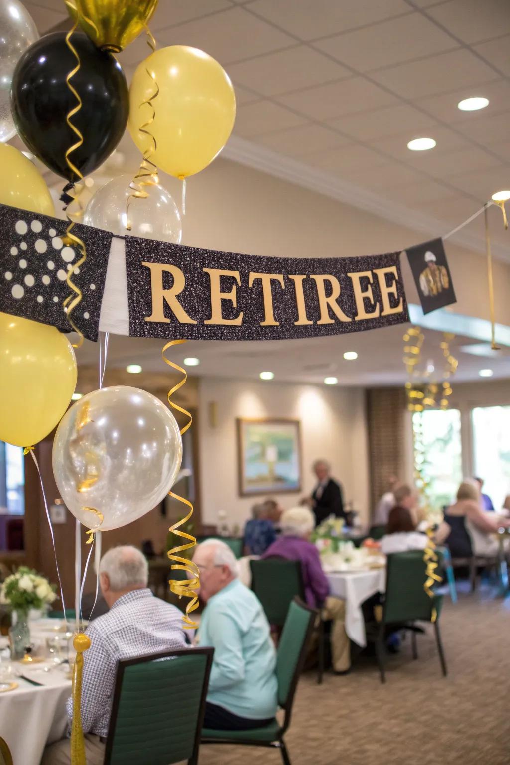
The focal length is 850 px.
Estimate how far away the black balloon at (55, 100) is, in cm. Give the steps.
Edge pixels: (75, 32), (75, 181)
Real size ≈ 31.3 cm
Apparent size = 181 - 32 = 149 px
Depth = focal length * real size / apparent size = 850 * 31.3 / 149 = 178.6 cm
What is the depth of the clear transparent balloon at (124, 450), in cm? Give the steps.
Edge pixels: (114, 386), (114, 529)
Real size ≈ 30.9 cm
Apparent size = 529 - 386 = 143 px
Depth = focal length * real size / apparent size = 850 * 30.9 / 143 = 183.7 cm
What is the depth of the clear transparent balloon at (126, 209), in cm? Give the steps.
Edge pixels: (87, 204), (182, 229)
Real size ≈ 24.2 cm
Apparent size = sqrt((182 - 87)^2 + (229 - 204)^2) = 98 px
Depth = focal length * real size / apparent size = 850 * 24.2 / 98 = 209.9 cm
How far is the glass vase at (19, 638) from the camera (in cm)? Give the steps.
Edge pixels: (20, 609), (19, 660)
Real size ≈ 22.8 cm
Apparent size = sqrt((20 - 19)^2 + (660 - 609)^2) = 51 px
Depth = focal length * real size / apparent size = 850 * 22.8 / 51 = 380.0 cm
